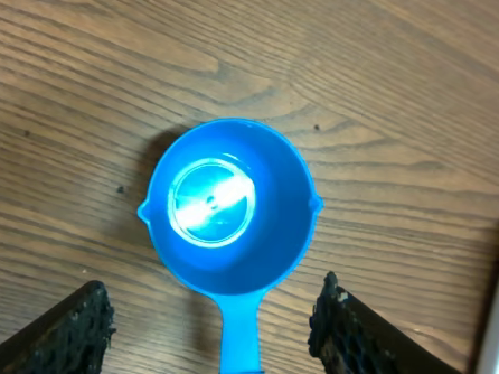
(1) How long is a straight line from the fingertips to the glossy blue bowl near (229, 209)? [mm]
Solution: Roughly 118 millimeters.
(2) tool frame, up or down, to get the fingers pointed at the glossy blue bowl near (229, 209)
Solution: Down.
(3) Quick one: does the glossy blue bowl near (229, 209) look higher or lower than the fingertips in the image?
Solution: Higher.
